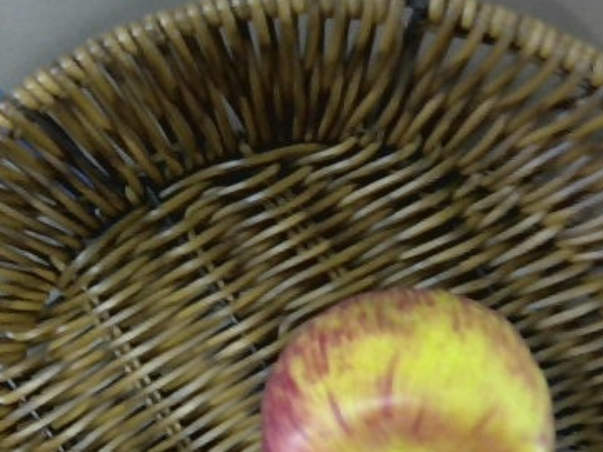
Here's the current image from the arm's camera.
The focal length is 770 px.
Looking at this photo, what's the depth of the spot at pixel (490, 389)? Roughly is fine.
around 16 cm
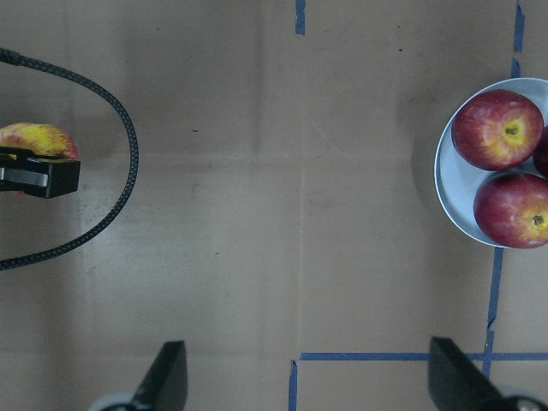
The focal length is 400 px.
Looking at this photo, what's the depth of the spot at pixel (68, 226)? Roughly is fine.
around 45 cm
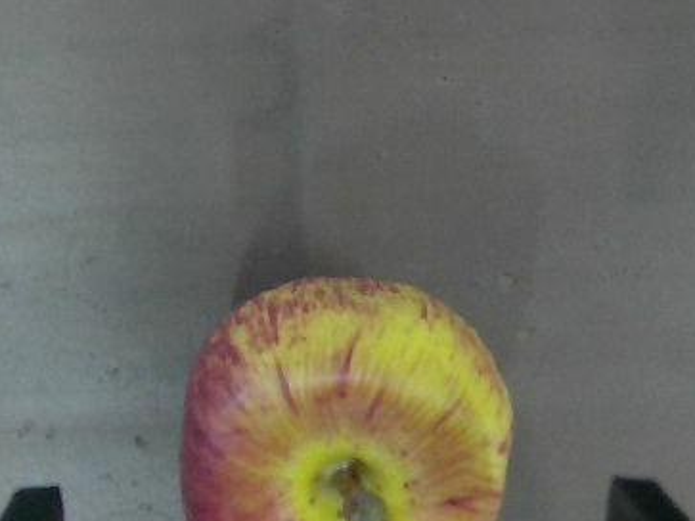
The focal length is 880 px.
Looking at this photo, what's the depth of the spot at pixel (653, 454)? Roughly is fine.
around 22 cm
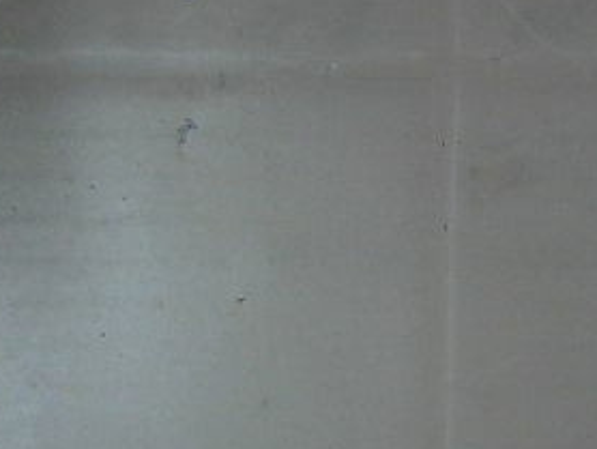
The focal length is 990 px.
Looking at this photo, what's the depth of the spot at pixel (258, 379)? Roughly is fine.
around 47 cm
